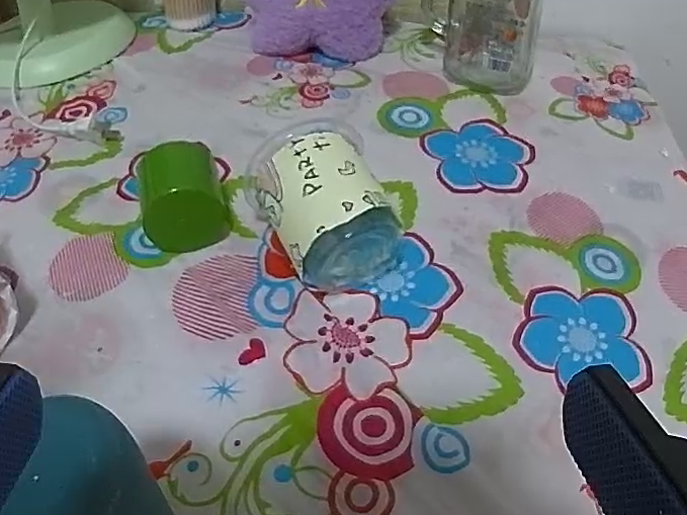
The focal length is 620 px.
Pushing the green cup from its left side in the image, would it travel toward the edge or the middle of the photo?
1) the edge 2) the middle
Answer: 2) the middle
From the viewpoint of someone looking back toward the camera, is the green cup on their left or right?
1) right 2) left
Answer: 1) right
